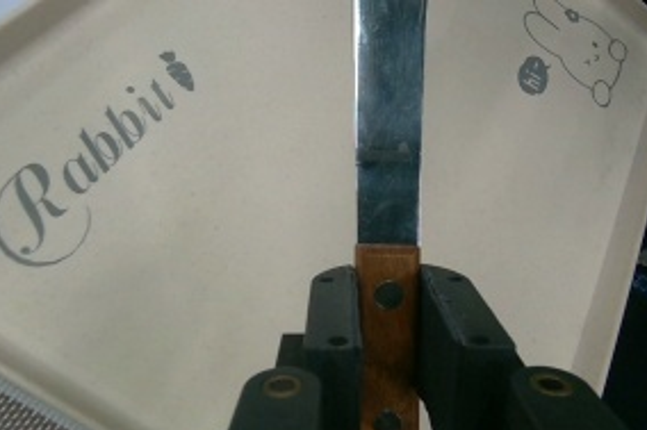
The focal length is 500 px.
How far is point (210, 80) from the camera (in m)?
0.206
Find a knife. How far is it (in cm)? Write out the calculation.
Location: (381, 312)
Endpoints: (359, 272), (419, 273)
Apparent size = sqrt((419 - 359)**2 + (273 - 272)**2) = 60 px
True size ~ 1.1 cm
Depth = focal length * true size / apparent size = 500 * 1.1 / 60 = 9.2 cm
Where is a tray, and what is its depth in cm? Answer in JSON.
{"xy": [110, 183], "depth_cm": 17.7}
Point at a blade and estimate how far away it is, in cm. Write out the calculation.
Location: (377, 58)
Endpoints: (356, 122), (420, 122)
Apparent size = 420 - 356 = 64 px
True size ~ 1.2 cm
Depth = focal length * true size / apparent size = 500 * 1.2 / 64 = 9.4 cm
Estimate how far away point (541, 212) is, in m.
0.247
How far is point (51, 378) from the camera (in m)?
0.151
